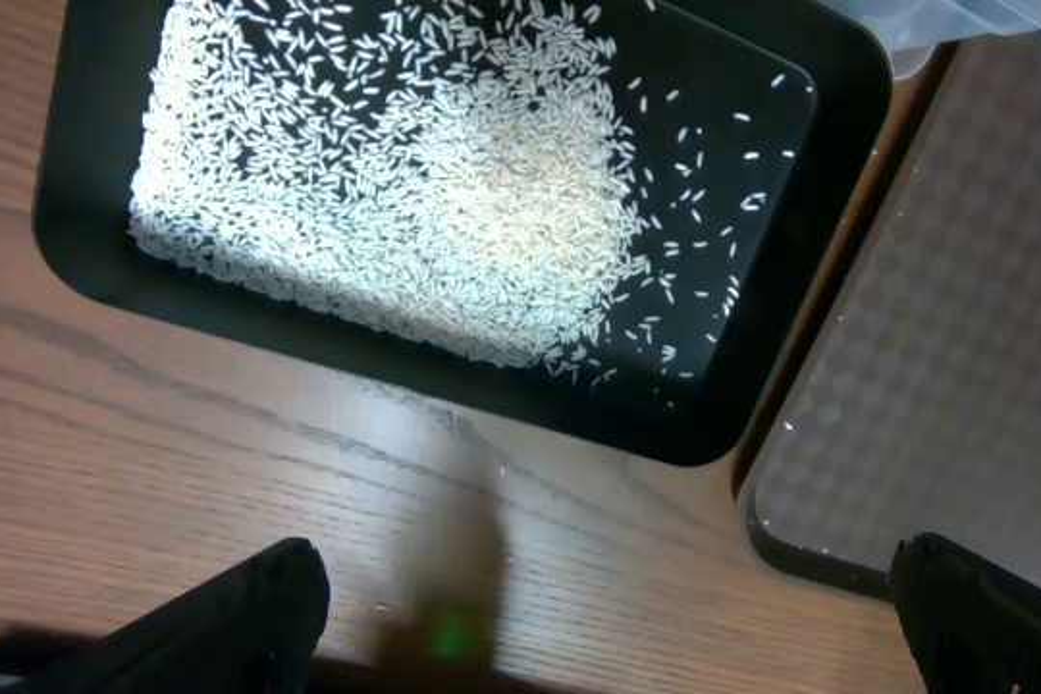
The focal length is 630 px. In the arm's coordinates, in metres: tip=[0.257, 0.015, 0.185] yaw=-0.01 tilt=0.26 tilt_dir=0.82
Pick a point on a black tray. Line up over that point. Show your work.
Black tray: at (818, 116)
Going straight down, the gripper lands at: (527, 311)
Gap right in the picture ≈ 0.128 m
Gap up in the picture ≈ 0.084 m
Picture right, in the arm's axes = (cos(yaw), sin(yaw)) = (cos(-0.01), sin(-0.01)) = (1.000, -0.010)
Picture up, in the arm's axes = (-sin(yaw), cos(yaw)) = (0.010, 1.000)
Move = gap right * picture right + gap up * picture up = 0.128 * (1.000, -0.010) + 0.084 * (0.010, 1.000) = (0.129, 0.083) m
Goal = tip + move = (0.257, 0.015) + (0.129, 0.083) = (0.386, 0.098) m
Distance to move = sqrt(0.129^2 + 0.083^2) = 0.153 m
Lined up before moving (within 0.02 m)? 0.153 >= 0.02, so no
